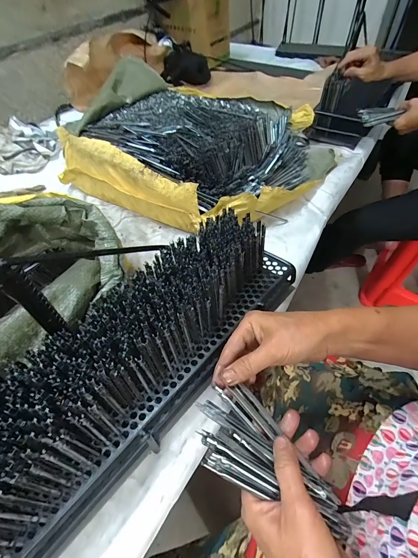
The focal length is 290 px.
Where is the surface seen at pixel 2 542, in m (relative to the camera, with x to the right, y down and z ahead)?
(-0.180, 0.229, 0.250)

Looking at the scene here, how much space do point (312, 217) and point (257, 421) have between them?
0.476 meters

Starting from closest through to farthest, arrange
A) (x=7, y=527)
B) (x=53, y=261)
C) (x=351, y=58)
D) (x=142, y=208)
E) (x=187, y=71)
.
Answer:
1. (x=7, y=527)
2. (x=53, y=261)
3. (x=142, y=208)
4. (x=351, y=58)
5. (x=187, y=71)

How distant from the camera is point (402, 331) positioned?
0.992 ft

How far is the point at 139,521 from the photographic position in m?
0.322

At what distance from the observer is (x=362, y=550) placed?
0.323m

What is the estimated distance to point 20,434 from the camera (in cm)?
24.8

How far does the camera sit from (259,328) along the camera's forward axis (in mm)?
301

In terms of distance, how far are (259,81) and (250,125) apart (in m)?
0.636

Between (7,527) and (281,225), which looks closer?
(7,527)

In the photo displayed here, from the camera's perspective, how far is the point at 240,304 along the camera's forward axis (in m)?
0.404

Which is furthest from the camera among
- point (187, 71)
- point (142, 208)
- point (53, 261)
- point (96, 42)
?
point (187, 71)

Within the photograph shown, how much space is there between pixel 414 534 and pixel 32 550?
350mm

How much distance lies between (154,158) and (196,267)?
33.1cm

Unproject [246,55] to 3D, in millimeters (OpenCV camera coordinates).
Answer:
(189, -1115, 1433)

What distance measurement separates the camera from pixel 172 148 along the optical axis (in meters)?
0.612

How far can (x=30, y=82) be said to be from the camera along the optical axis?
3.319 ft

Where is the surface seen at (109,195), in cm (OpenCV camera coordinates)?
(-24.6, -20.7, 71.3)

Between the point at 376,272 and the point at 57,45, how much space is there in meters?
1.509

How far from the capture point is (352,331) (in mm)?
294

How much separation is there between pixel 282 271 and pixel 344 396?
0.207 m

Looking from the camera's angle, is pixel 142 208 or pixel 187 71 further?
pixel 187 71

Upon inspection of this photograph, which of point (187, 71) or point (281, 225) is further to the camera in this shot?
point (187, 71)
